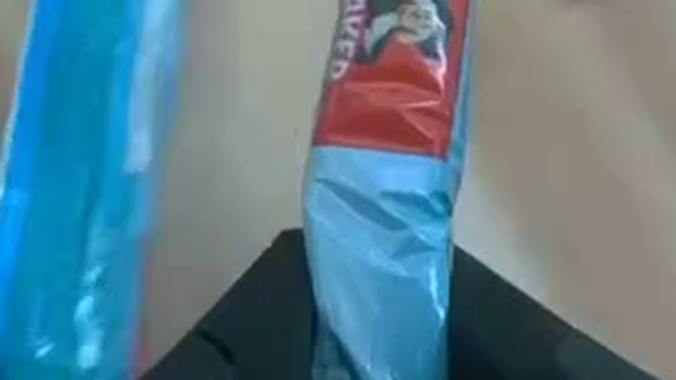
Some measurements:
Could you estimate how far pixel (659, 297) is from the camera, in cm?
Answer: 18.7 centimetres
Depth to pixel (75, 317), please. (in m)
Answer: 0.143 metres
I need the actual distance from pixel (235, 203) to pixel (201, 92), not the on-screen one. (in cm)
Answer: 2.7 centimetres
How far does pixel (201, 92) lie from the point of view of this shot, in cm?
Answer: 17.9 centimetres
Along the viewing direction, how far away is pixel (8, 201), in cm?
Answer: 14.6 centimetres
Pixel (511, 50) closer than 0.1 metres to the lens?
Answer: no
